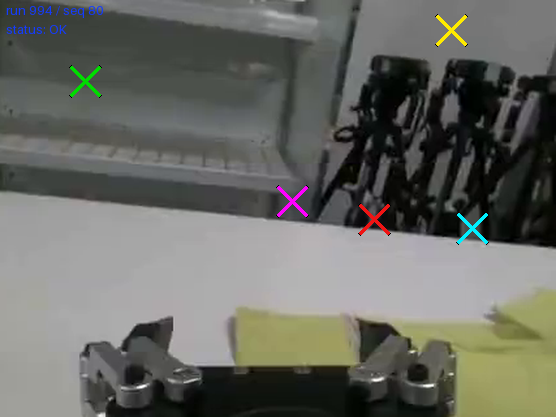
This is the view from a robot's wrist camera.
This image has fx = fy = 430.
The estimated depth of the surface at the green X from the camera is 1.28 m.
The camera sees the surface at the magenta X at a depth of 1.17 m.
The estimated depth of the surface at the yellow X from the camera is 1.68 m.
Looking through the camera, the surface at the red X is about 1.23 m away.
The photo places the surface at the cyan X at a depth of 1.70 m.
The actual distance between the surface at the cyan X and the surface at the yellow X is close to 0.74 m.
